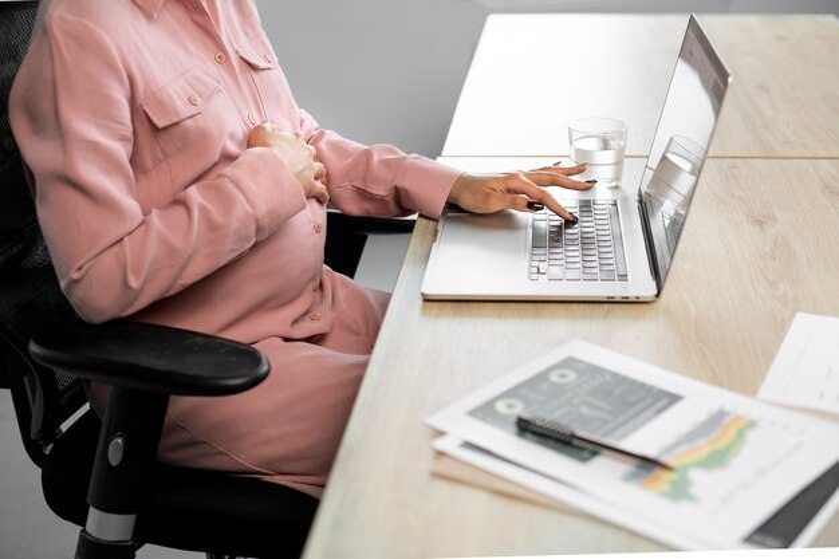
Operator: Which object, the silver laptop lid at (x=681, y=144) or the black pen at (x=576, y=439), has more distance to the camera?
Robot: the silver laptop lid
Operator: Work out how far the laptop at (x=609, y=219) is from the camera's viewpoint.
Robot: 194 cm
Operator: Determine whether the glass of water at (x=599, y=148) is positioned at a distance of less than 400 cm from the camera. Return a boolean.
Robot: true
